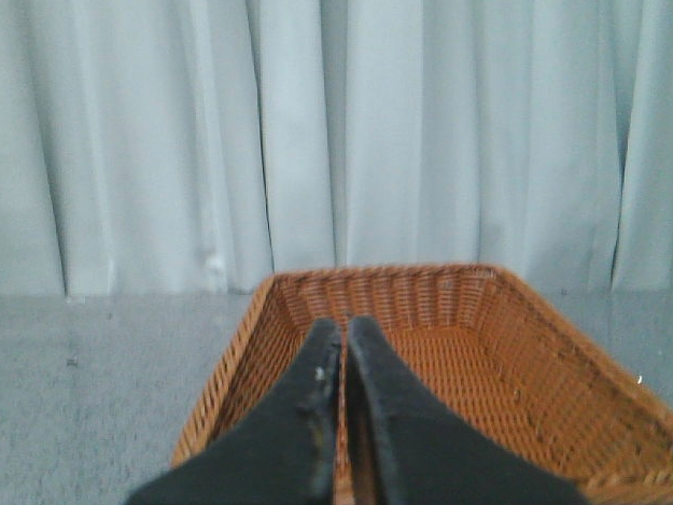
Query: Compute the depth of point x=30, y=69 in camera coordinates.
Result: 66.1 centimeters
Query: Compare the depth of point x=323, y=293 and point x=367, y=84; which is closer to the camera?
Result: point x=323, y=293
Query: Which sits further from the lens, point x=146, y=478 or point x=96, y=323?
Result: point x=96, y=323
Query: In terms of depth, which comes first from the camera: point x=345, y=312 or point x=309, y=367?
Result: point x=309, y=367
